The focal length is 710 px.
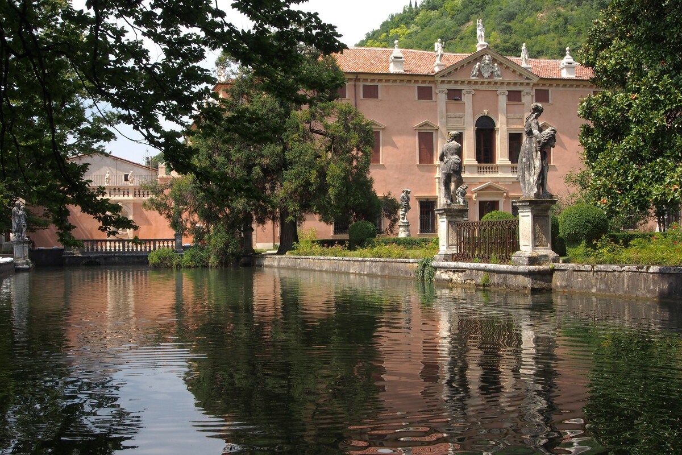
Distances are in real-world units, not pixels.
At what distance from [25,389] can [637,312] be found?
842 cm

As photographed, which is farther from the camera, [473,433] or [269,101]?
[269,101]

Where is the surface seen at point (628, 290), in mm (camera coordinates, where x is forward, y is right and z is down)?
(12625, 5114, 1126)

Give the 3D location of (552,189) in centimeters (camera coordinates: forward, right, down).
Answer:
(4350, 1296, -235)

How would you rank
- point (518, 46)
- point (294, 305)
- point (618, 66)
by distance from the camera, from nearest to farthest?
point (294, 305) < point (618, 66) < point (518, 46)

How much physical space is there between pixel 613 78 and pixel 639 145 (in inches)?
120

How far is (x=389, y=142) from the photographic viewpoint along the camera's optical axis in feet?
138

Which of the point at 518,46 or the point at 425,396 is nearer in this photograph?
the point at 425,396

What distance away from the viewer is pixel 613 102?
51.8 ft

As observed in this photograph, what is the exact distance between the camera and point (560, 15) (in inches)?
2911

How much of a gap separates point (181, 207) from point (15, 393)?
27314mm

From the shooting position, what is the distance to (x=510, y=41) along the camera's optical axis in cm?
7106

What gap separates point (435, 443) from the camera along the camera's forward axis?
429cm

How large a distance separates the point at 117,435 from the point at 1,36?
414 centimetres

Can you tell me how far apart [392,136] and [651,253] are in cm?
2974

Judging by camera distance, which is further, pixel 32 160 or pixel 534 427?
pixel 32 160

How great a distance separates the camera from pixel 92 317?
11.5 meters

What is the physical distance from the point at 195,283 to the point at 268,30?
13.2 meters

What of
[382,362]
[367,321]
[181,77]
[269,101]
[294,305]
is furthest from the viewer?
[269,101]

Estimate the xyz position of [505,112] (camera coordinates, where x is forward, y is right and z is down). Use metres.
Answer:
(43.44, 10.06, -7.04)

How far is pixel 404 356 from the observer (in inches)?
284

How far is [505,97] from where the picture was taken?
43438 mm

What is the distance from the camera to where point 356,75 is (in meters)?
40.8
